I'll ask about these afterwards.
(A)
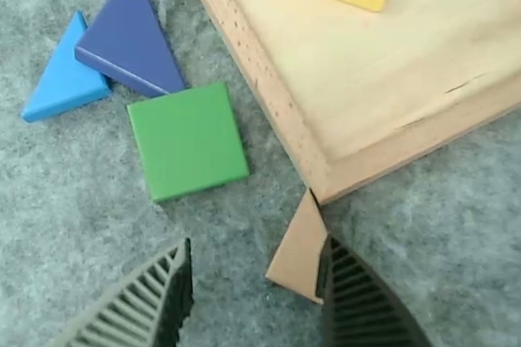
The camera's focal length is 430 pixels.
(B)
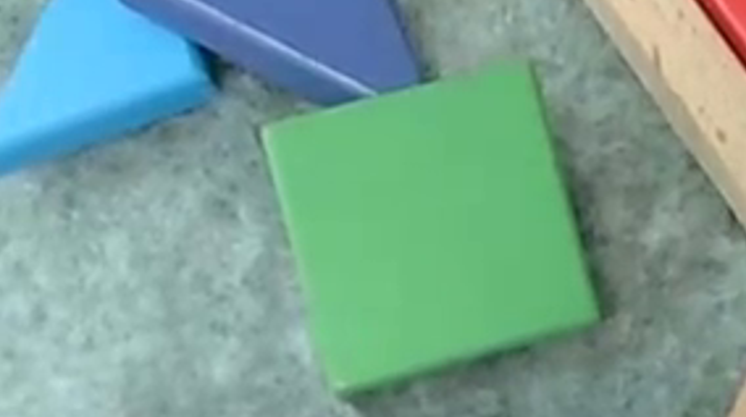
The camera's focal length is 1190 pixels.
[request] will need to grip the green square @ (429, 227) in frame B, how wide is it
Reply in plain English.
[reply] The width of the green square @ (429, 227) in frame B is 31 mm.
